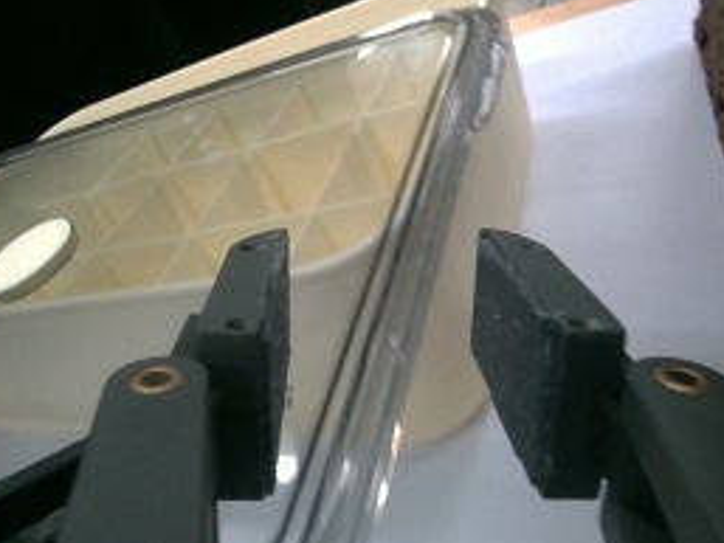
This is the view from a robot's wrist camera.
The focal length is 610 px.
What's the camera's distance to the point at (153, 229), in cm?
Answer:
29.4 cm.
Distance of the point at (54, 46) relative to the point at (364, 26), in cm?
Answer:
Around 110.5 cm.
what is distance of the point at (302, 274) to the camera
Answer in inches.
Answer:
Roughly 5.0 in from the viewpoint.
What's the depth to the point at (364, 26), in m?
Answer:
0.294 m, roughly.
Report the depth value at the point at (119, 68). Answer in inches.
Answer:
Approximately 50.6 in.
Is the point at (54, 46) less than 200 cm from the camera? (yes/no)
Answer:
Yes.
